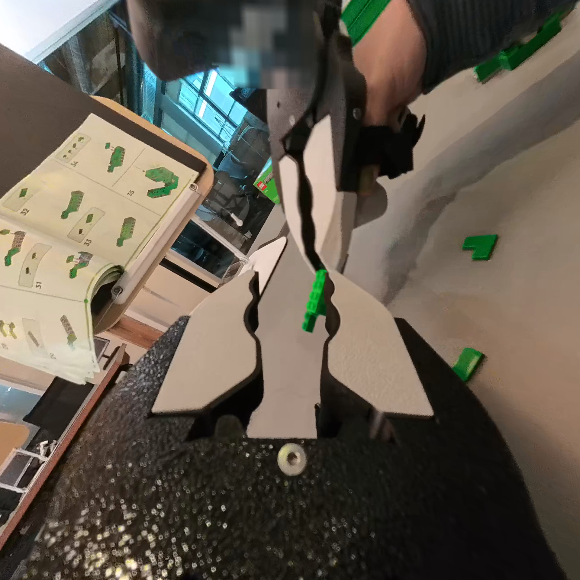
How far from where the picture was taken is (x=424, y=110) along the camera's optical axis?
0.29 meters

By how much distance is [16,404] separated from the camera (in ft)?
8.78

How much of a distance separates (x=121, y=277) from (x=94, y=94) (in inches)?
211.69

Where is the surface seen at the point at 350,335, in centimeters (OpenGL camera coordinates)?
(2.1, -1.6, -8.5)

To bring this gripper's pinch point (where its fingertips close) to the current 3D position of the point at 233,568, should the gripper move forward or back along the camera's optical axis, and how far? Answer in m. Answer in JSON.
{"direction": "back", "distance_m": 0.107}

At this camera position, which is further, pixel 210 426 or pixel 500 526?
pixel 210 426

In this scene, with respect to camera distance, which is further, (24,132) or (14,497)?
(14,497)

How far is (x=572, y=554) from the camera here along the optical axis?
0.07m

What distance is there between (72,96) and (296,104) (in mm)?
441

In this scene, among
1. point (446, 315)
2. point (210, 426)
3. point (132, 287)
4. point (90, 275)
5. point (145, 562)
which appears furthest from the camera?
point (132, 287)

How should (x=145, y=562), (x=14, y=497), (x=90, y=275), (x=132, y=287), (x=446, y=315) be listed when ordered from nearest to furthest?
(x=145, y=562), (x=446, y=315), (x=90, y=275), (x=132, y=287), (x=14, y=497)

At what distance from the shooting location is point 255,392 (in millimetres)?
73

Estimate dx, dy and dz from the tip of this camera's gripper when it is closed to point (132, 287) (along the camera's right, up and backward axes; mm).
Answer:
(-219, -5, -192)

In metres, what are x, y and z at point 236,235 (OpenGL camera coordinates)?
(-0.794, 0.816, -3.622)

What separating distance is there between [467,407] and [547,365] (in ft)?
0.23

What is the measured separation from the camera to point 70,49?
282.4cm

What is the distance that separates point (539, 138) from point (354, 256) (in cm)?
14.4

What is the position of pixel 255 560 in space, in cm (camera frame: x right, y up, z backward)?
(-0.5, -4.2, -3.8)

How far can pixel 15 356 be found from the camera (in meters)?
0.31

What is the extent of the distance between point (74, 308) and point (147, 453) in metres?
0.31

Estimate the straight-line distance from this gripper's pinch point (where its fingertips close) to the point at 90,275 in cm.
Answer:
26.5

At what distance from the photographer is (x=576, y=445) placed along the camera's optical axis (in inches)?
3.28

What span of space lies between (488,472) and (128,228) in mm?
423

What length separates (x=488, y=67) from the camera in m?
0.22

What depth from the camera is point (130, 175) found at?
1.210 ft

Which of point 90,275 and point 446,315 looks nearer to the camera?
point 446,315

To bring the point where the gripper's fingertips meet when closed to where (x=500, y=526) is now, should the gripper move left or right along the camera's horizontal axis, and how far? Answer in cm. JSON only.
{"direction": "right", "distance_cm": 3.7}
